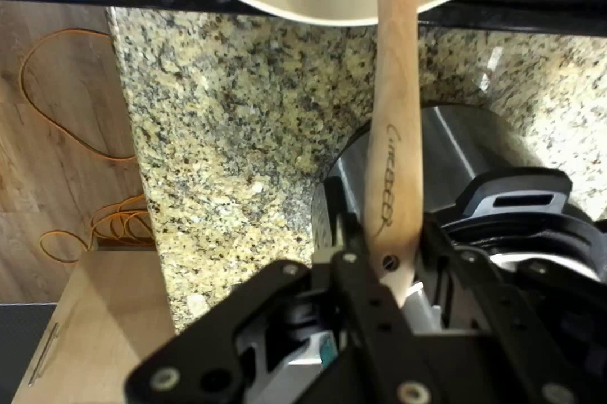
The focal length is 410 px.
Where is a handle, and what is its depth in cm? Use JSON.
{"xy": [393, 174], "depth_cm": 15.5}
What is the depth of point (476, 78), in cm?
42.5
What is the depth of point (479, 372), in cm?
8.5
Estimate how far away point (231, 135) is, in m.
0.446
